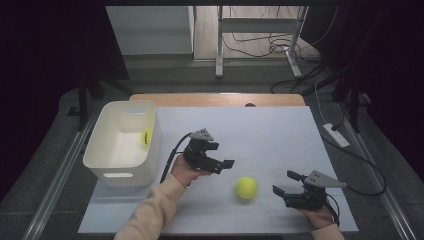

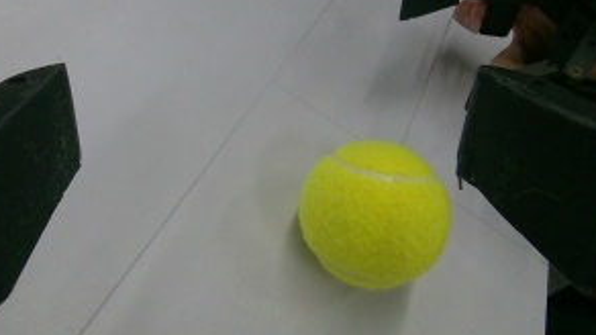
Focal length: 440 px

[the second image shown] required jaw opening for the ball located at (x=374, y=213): 6.4cm
